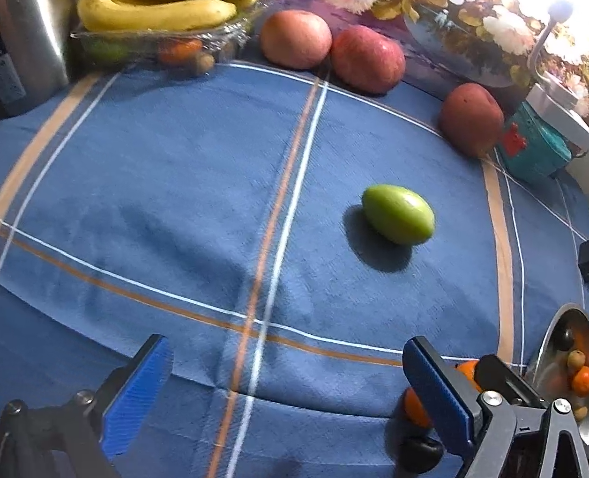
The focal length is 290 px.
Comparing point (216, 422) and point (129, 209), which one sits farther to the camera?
point (129, 209)

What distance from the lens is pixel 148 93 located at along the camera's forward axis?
205 mm

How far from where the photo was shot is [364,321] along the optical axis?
0.17 meters

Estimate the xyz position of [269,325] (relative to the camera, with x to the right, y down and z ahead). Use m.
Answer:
(-0.014, 0.048, 0.154)

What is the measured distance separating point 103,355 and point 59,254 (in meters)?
0.07

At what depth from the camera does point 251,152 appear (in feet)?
0.65

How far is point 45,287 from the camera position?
0.13 m

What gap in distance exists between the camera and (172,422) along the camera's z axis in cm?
12.0

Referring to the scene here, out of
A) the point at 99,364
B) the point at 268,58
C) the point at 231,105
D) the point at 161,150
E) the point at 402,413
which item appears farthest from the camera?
the point at 268,58

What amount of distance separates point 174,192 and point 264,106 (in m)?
0.11

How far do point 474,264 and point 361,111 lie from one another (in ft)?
0.55

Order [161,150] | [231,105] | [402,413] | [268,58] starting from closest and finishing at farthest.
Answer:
[402,413], [161,150], [231,105], [268,58]

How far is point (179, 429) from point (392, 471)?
13.3cm

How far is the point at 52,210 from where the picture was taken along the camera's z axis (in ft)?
0.48

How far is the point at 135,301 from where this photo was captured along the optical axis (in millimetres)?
142

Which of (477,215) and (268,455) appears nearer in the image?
(268,455)

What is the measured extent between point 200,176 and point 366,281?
12.9 cm

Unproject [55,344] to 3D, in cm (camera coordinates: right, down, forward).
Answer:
(-14.1, 6.0, 11.7)

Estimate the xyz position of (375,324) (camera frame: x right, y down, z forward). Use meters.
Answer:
(0.051, 0.053, 0.168)

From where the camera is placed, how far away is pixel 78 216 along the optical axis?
152 millimetres

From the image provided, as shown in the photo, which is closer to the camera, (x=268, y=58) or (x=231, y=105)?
(x=231, y=105)

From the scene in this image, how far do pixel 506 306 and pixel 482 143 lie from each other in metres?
0.16

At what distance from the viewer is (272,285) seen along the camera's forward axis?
0.16 meters
